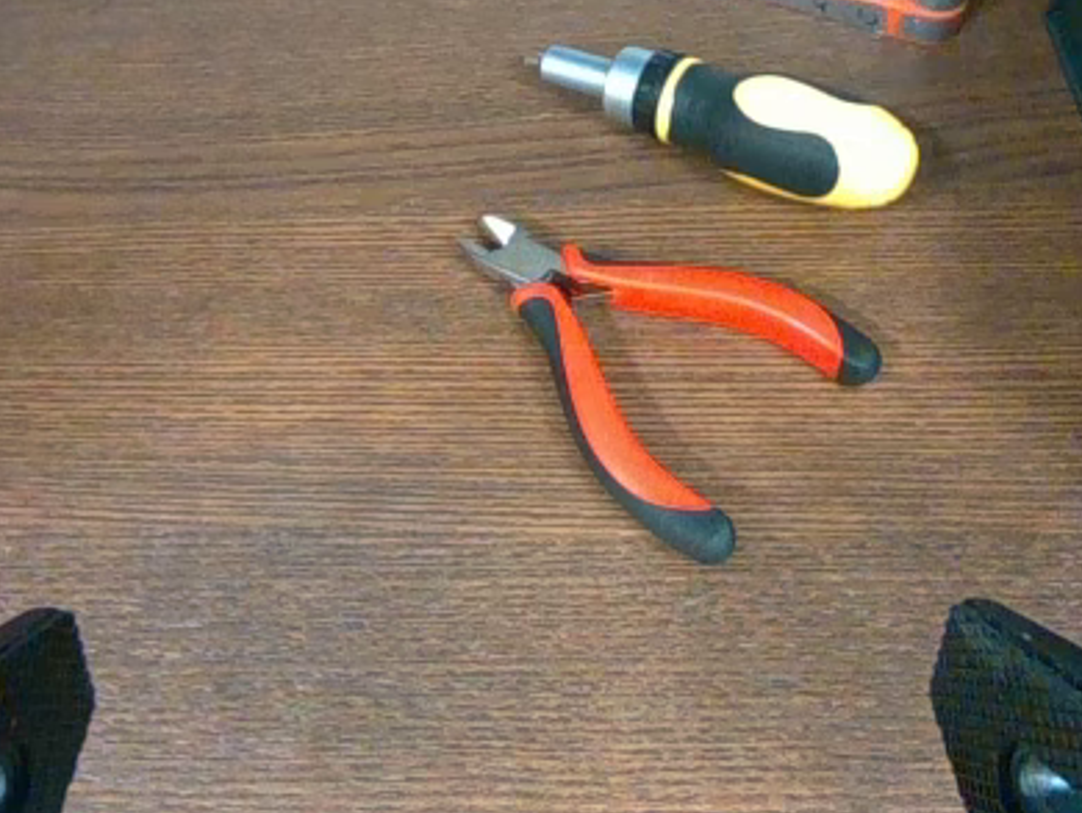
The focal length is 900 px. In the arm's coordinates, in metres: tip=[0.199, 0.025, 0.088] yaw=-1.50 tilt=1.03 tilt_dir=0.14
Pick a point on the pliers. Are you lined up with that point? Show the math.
Pliers: pixel (717, 295)
Going straight down, the gripper lands at: (572, 775)
Offset right in the picture ~ 0.040 m
Offset up in the picture ~ 0.105 m
Picture right, in the arm's axes = (cos(yaw), sin(yaw)) = (cos(-1.50), sin(-1.50)) = (0.071, -0.997)
Picture up, in the arm's axes = (-sin(yaw), cos(yaw)) = (0.997, 0.071)
Move = offset right * picture right + offset up * picture up = 0.040 * (0.071, -0.997) + 0.105 * (0.997, 0.071) = (0.108, -0.032) m
New position = tip + move = (0.199, 0.025) + (0.108, -0.032) = (0.307, -0.007) m
Length of the move = sqrt(0.108**2 + (-0.032)**2) = 0.113 m
Lined up (within 0.02 m)? 0.113 >= 0.02, so no
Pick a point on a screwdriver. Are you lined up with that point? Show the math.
Screwdriver: pixel (822, 151)
Going straight down, the gripper lands at: (572, 775)
Offset right in the picture ~ 0.068 m
Offset up in the picture ~ 0.138 m
Picture right, in the arm's axes = (cos(yaw), sin(yaw)) = (cos(-1.50), sin(-1.50)) = (0.071, -0.997)
Picture up, in the arm's axes = (-sin(yaw), cos(yaw)) = (0.997, 0.071)
Move = offset right * picture right + offset up * picture up = 0.068 * (0.071, -0.997) + 0.138 * (0.997, 0.071) = (0.142, -0.058) m
New position = tip + move = (0.199, 0.025) + (0.142, -0.058) = (0.341, -0.033) m
Length of the move = sqrt(0.142**2 + (-0.058)**2) = 0.153 m
Lined up (within 0.02 m)? 0.153 >= 0.02, so no
